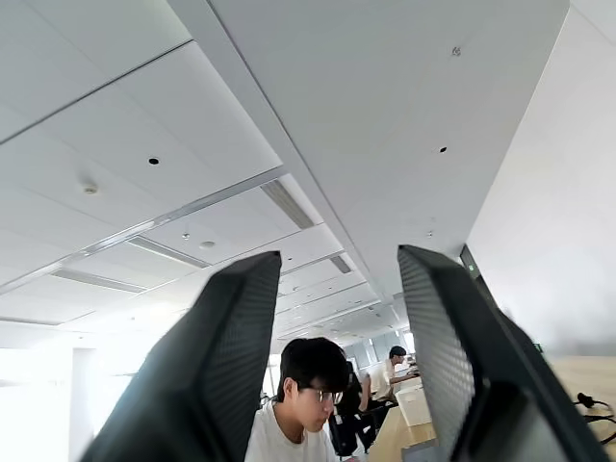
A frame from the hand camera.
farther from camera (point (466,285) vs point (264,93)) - Point (264,93).
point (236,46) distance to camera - 0.89 m.
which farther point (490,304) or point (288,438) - Point (288,438).
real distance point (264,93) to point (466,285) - 1.12 m.
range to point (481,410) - 0.05 m.
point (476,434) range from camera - 0.06 m.
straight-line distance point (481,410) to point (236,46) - 1.08 m.
